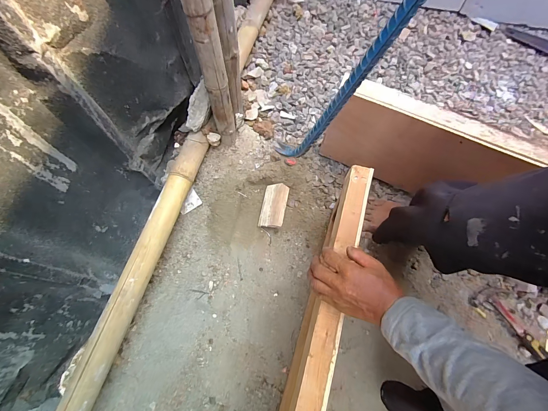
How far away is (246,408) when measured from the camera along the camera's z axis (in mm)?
641

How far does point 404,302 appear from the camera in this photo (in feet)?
1.22

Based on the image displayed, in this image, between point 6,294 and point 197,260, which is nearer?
point 6,294

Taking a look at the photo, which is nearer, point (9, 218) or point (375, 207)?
point (9, 218)

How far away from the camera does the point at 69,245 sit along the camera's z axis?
1.688 ft

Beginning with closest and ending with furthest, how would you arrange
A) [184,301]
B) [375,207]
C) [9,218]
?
[9,218], [184,301], [375,207]

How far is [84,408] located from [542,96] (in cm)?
154.1

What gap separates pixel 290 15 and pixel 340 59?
29.1 centimetres

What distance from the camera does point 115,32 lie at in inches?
18.10

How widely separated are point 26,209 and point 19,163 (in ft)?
0.23

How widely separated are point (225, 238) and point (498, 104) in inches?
39.41

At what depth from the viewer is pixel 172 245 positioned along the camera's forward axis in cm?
75.2

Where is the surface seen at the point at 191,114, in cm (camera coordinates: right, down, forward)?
(-20.4, -22.6, 69.0)

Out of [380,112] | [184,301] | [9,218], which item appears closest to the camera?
[9,218]

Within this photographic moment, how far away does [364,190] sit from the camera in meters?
0.53

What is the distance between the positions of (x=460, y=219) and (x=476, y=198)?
31 millimetres

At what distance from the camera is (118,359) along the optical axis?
0.66 m

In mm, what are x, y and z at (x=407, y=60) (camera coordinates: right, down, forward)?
(476, -519, 994)

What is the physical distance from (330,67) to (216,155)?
526mm

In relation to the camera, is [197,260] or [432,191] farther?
[197,260]

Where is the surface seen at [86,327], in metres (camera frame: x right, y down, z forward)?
(-0.416, 0.269, 0.615)

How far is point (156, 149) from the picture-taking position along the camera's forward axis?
2.306 feet

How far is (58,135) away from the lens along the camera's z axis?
17.64 inches
